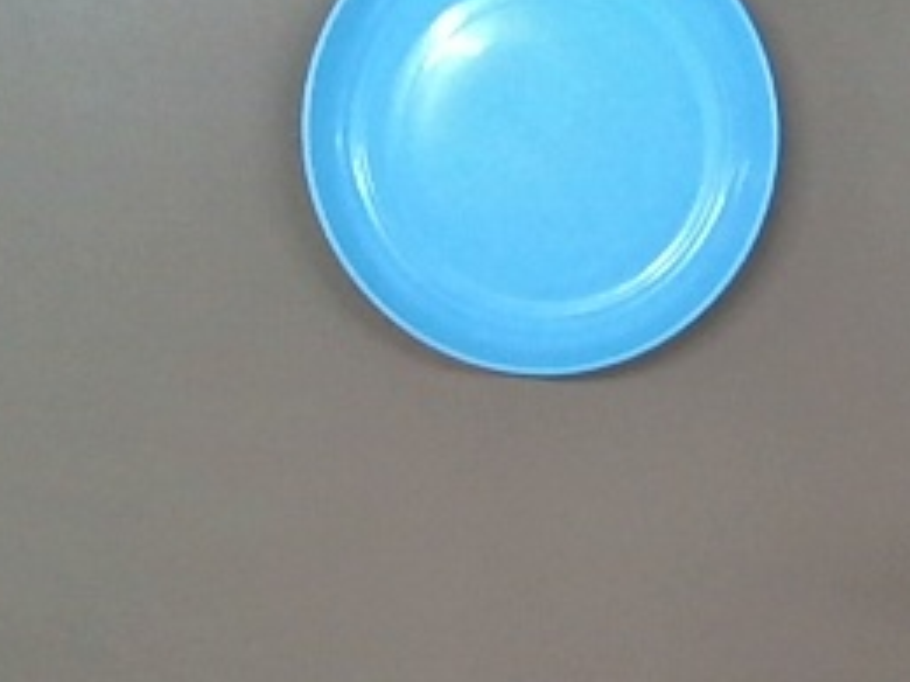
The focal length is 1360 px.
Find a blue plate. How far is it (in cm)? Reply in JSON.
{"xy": [537, 113], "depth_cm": 57.6}
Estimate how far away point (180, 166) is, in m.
0.59
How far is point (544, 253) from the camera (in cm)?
58.7
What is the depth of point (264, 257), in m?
0.60
